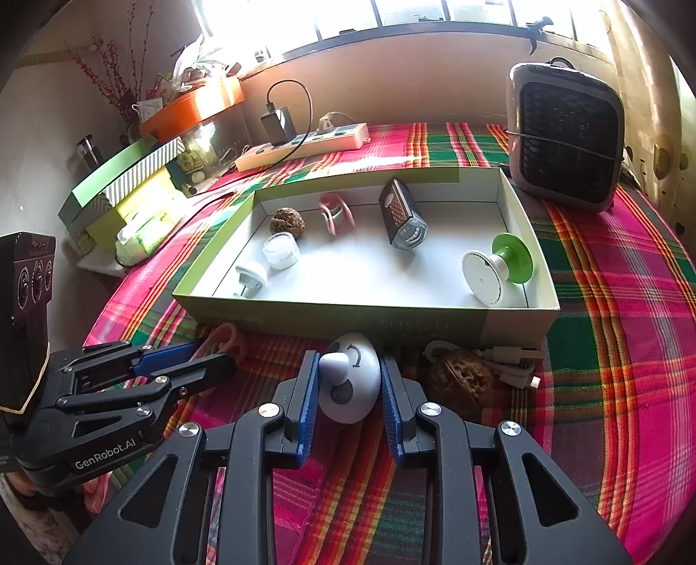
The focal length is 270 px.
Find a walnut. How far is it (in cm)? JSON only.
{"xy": [286, 220], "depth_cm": 21.4}
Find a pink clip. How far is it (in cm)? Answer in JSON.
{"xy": [334, 211], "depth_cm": 22.4}
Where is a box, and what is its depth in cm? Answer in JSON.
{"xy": [351, 281], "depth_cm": 18.2}
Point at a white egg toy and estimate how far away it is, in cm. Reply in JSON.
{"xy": [349, 365], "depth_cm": 10.9}
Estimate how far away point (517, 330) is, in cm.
10.5
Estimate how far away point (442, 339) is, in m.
0.12
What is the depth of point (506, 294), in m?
0.14
